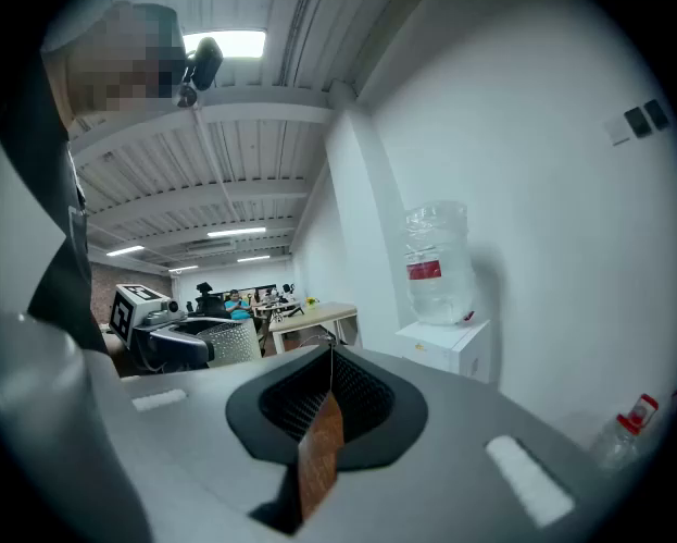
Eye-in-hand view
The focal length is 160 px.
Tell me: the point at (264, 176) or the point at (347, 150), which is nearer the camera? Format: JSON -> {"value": "point at (347, 150)"}
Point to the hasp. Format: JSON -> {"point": null}
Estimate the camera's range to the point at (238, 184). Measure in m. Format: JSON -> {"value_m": 2.01}
